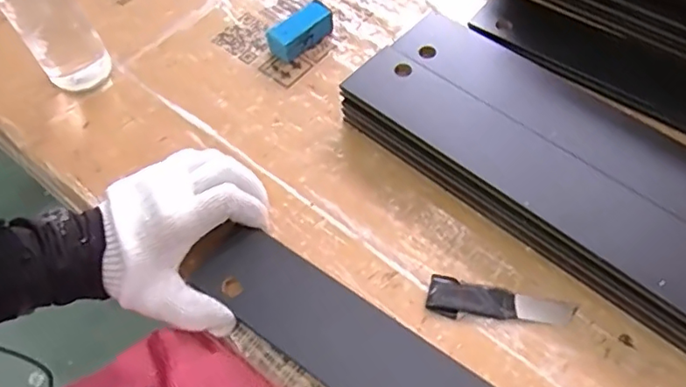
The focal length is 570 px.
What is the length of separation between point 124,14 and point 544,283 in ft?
1.524

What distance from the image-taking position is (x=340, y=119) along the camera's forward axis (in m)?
0.488

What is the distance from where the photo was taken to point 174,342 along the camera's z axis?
1.782 ft

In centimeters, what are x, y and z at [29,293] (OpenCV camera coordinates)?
(-20.2, 6.5, 36.7)

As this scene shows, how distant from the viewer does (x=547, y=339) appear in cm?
38.9

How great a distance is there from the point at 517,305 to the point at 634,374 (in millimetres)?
83

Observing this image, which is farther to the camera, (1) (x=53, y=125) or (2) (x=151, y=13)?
(2) (x=151, y=13)

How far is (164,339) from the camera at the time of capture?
0.555 meters

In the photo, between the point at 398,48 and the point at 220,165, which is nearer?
the point at 220,165

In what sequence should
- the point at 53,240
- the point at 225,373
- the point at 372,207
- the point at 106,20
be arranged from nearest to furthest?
the point at 53,240 < the point at 372,207 < the point at 225,373 < the point at 106,20

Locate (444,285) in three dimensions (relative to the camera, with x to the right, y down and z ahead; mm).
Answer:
(72, 66, 407)

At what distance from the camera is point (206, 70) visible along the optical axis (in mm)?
522

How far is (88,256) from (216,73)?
21.1 cm

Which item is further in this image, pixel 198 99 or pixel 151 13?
pixel 151 13

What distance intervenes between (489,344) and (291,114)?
0.249 meters

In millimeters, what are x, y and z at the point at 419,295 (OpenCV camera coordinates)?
(55, 73, 408)

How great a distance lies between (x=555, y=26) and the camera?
1.885 ft

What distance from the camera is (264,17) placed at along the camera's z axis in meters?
0.546

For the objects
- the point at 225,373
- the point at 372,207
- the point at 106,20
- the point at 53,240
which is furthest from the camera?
the point at 106,20

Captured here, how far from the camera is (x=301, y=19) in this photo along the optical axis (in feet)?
1.692

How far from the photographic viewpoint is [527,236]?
429mm

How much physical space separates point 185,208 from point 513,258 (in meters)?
0.237

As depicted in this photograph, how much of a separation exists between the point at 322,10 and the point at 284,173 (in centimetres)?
16.5
